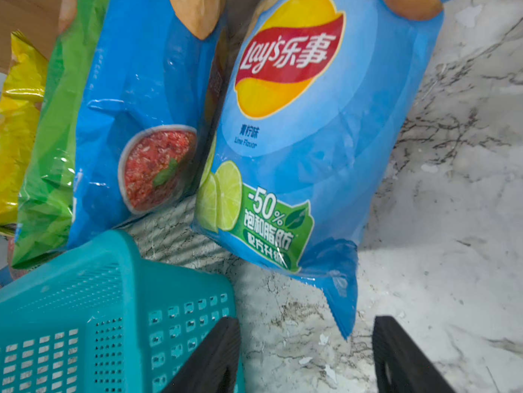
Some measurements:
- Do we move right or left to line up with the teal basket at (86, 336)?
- Left, judging by the image.
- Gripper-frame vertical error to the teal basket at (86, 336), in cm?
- Shift 23.0 cm down.
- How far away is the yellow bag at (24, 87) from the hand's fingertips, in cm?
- About 36.4 cm.
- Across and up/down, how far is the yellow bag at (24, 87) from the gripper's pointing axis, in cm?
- It's 28.9 cm left and 6.0 cm up in the gripper's frame.
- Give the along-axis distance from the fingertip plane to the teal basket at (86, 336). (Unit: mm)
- Looks like 158 mm.
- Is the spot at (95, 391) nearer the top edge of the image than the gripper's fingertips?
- No.
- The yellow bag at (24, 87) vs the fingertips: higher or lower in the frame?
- In the frame, the yellow bag at (24, 87) appears higher than the fingertips.
